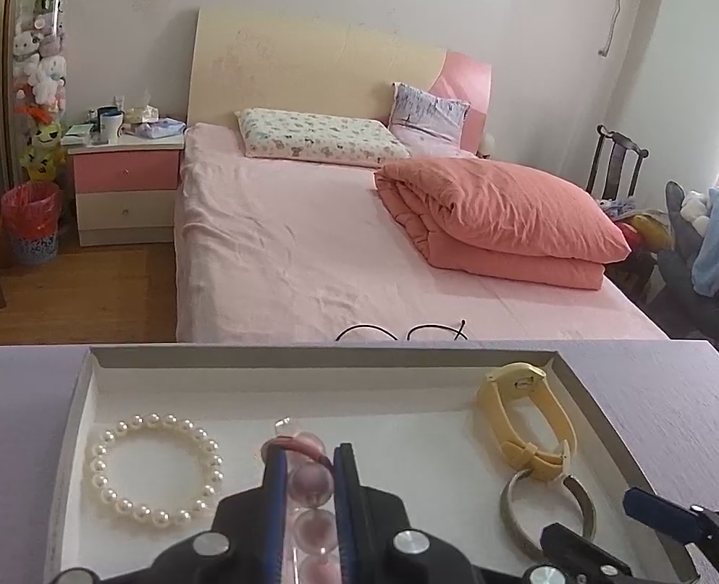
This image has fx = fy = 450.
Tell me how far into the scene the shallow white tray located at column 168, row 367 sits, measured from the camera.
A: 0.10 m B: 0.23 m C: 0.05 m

B: 0.23 m

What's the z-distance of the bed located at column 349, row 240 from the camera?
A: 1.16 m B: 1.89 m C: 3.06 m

A: 1.16 m

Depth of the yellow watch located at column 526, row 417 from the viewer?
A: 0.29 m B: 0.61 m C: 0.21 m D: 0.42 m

A: 0.29 m

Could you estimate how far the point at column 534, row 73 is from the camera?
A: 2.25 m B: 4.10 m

A: 2.25 m

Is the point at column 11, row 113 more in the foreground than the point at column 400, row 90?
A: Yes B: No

A: Yes

